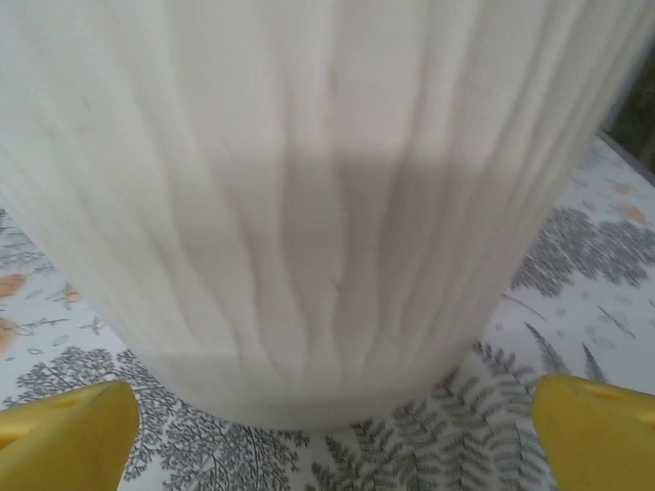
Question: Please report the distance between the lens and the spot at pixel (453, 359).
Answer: 172 mm

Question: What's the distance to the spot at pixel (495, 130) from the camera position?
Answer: 78 mm

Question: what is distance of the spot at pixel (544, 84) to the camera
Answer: 74 mm

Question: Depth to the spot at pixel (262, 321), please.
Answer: 110 mm

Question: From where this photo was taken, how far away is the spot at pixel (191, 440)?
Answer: 172 mm

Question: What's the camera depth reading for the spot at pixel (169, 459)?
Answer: 167 mm

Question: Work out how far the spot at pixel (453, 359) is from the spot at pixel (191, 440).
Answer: 119 mm

